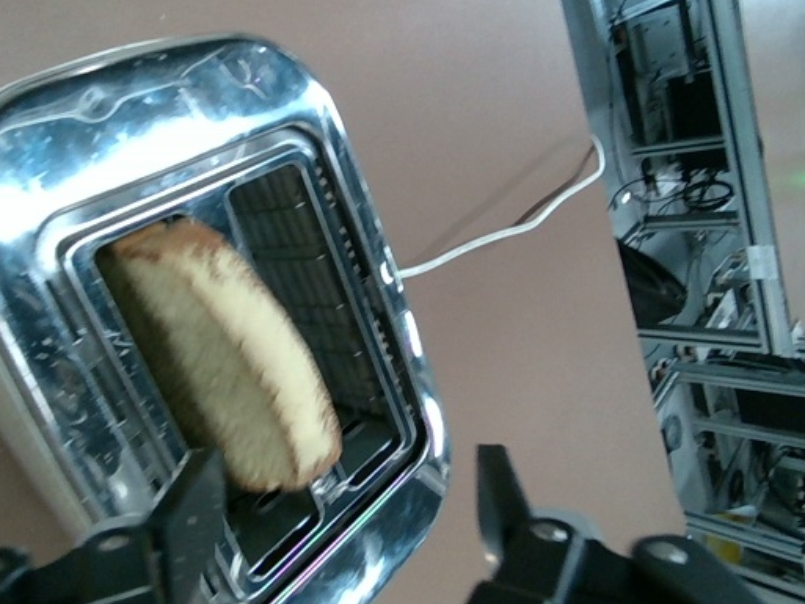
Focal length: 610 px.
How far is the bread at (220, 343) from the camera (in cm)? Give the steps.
Actual size ≈ 10.1 cm
Edge pixels: (158, 223), (297, 489)
Size in pixels = √((297 - 158)² + (489 - 223)²) = 300 px
Distance = focal length × actual size / size in pixels = 610 × 10.1 / 300 = 20.5 cm
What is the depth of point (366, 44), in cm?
50.7
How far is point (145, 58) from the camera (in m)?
0.205
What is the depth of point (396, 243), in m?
0.524
